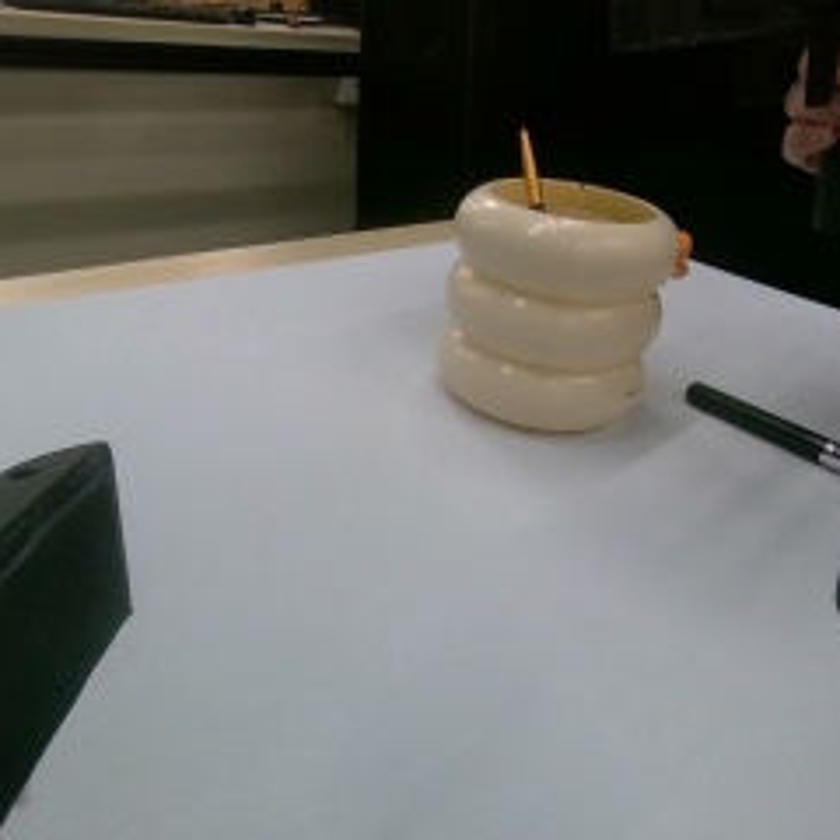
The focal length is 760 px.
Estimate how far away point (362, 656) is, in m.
0.227
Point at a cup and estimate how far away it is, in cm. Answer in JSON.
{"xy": [565, 267], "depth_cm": 31.4}
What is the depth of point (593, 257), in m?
0.311
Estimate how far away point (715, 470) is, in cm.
34.5
